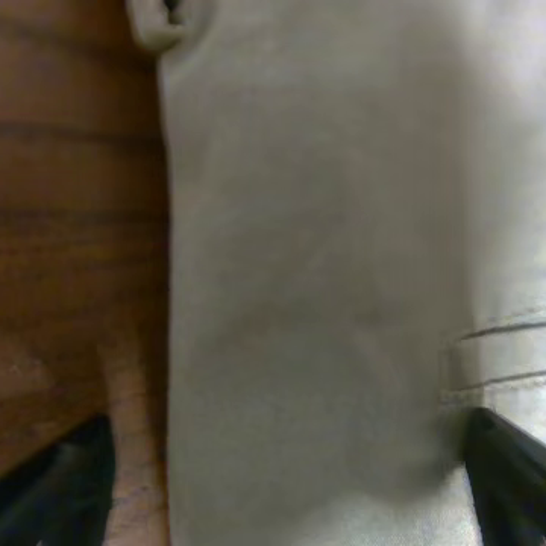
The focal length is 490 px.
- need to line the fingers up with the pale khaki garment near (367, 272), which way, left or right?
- Right.
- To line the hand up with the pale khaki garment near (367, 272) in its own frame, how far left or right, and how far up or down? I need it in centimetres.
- Right: 1.6 centimetres; up: 3.1 centimetres.
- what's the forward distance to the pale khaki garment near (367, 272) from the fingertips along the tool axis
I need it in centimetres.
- 1.5 centimetres.
